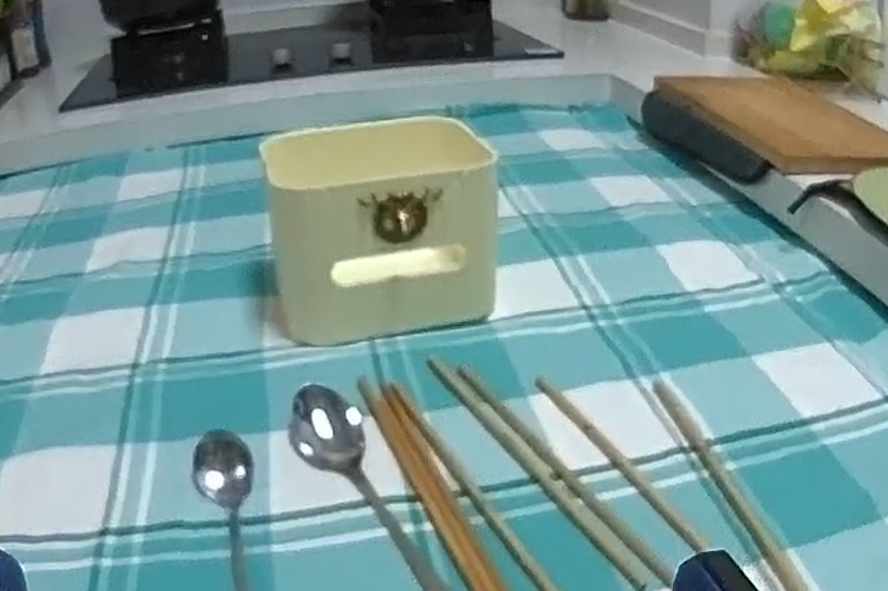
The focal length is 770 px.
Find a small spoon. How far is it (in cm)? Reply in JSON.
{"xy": [222, 465], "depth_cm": 43.2}
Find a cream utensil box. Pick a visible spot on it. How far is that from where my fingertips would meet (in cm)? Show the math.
Where the fingertips would meet: pixel (341, 537), depth ≈ 13.1 cm
Cream utensil box: pixel (382, 216), depth ≈ 51.4 cm
Ahead = object depth - fingertip depth = 51.4 - 13.1 = 38.3 cm
Right of the fingertips ≈ 2.6 cm
Down from the fingertips ≈ -11.5 cm
Straight-line distance = √(ahead² + right² + down²) = √(38.3² + 2.6² + (-11.5)²) = 40.1 cm
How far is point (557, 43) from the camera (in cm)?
117.5
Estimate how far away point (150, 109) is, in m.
0.975
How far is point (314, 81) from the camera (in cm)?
102.0
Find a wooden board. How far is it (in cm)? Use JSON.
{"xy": [784, 120], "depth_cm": 72.4}
